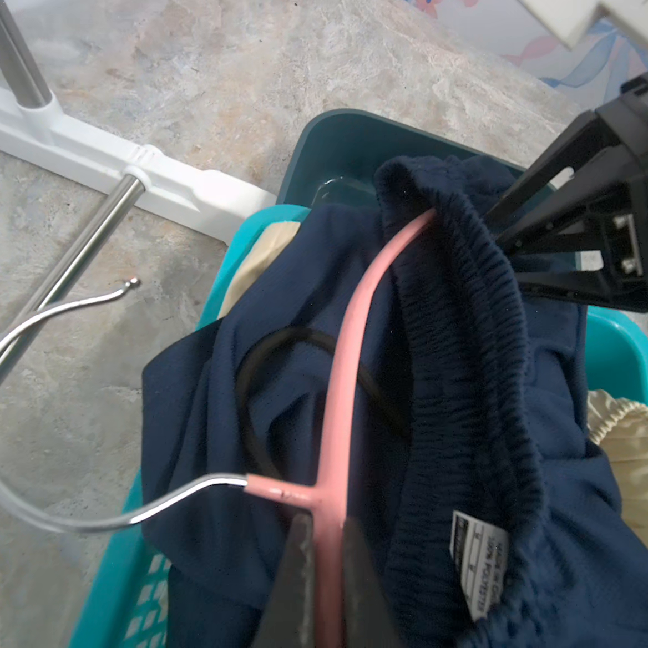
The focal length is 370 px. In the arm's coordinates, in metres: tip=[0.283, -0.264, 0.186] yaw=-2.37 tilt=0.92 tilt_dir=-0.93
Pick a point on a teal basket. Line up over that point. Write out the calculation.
Teal basket: at (126, 607)
Going straight down, the gripper lands at: (296, 519)
Offset right in the picture ≈ -0.070 m
Offset up in the picture ≈ -0.026 m
Picture right, in the arm's axes = (cos(yaw), sin(yaw)) = (cos(-2.37), sin(-2.37)) = (-0.717, -0.697)
Picture up, in the arm's axes = (-sin(yaw), cos(yaw)) = (0.697, -0.717)
Move = offset right × picture right + offset up × picture up = -0.070 × (-0.717, -0.697) + (-0.026) × (0.697, -0.717) = (0.032, 0.067) m
New position = tip + move = (0.283, -0.264) + (0.032, 0.067) = (0.315, -0.197) m
Length of the move = √(0.032² + 0.067²) = 0.074 m
Lined up before moving (within 0.02 m)? 0.074 ≥ 0.02, so no
